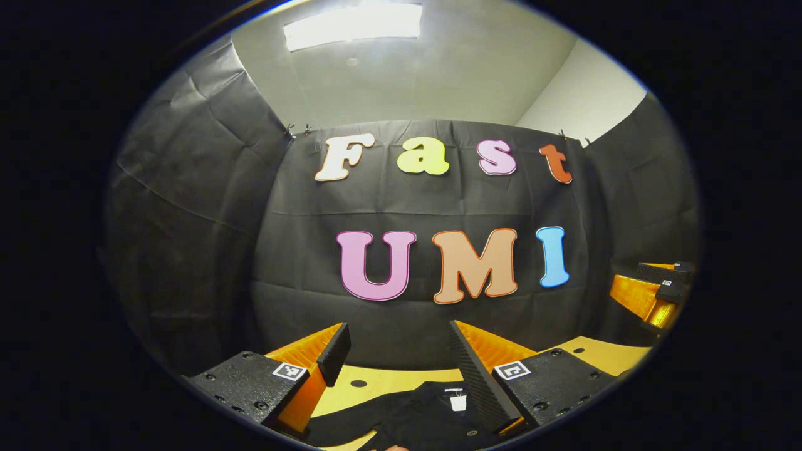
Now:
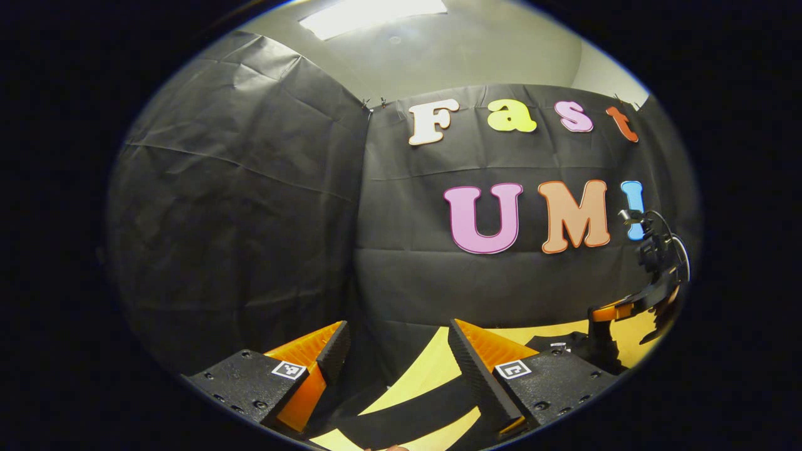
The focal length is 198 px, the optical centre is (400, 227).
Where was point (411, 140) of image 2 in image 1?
[317, 175]
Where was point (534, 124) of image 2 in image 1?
[446, 166]
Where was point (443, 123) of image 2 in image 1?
[353, 159]
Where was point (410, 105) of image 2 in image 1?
[328, 136]
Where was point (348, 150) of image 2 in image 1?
[255, 178]
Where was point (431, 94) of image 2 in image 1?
[353, 126]
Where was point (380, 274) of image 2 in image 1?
[270, 311]
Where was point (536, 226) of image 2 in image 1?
[428, 276]
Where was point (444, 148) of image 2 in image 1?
[346, 187]
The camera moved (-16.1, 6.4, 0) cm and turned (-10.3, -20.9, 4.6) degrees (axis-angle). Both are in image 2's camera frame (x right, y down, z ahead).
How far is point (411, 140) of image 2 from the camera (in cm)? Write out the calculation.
In image 1: (317, 175)
Lens distortion: too large to triangulate
Depth by eye ≈ 92.7 cm
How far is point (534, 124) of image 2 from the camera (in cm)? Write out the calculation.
In image 1: (446, 166)
Lens distortion: too large to triangulate
Depth by eye ≈ 62.8 cm
